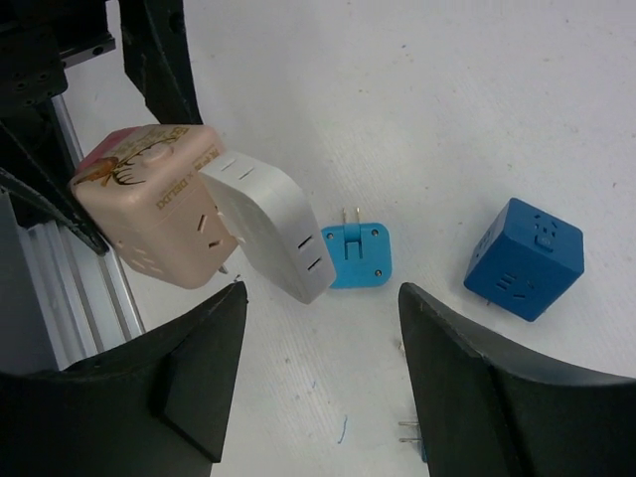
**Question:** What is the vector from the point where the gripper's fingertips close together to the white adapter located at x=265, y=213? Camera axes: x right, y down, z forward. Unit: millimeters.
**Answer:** (-19, -29, -15)

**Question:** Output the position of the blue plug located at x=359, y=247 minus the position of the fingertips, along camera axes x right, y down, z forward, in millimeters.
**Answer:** (31, -15, 195)

